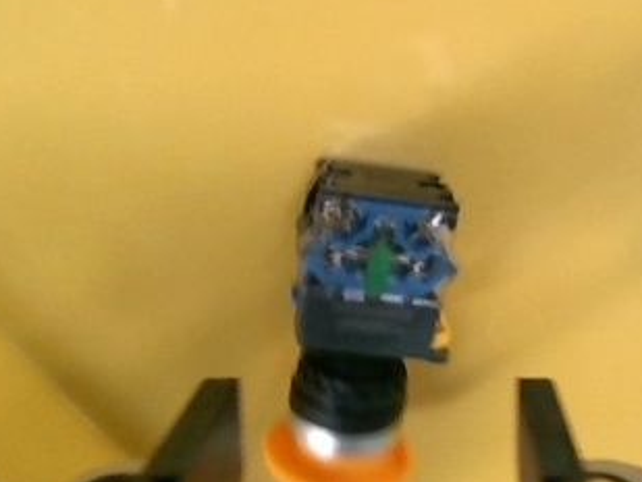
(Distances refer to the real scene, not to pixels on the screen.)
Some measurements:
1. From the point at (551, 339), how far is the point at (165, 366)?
10.7 cm
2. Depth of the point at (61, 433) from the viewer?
22.2 cm
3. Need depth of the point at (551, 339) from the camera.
22.8 cm
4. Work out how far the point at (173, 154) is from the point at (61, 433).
7.9 cm
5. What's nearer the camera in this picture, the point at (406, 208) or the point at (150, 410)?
the point at (406, 208)
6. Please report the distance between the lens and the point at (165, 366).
22.5 cm
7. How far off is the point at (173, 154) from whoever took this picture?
20.1 cm
